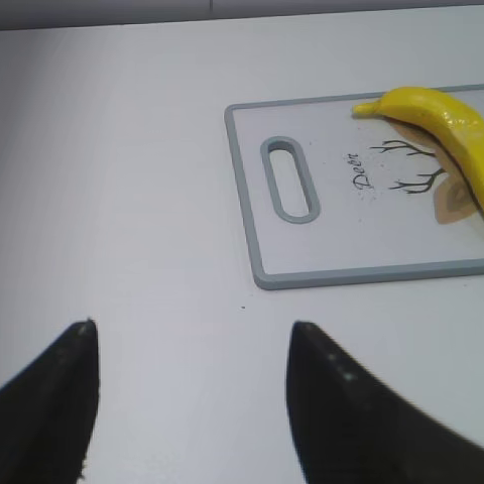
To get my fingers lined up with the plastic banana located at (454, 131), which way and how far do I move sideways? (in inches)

9.4 right

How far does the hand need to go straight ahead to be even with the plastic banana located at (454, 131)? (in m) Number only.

0.351

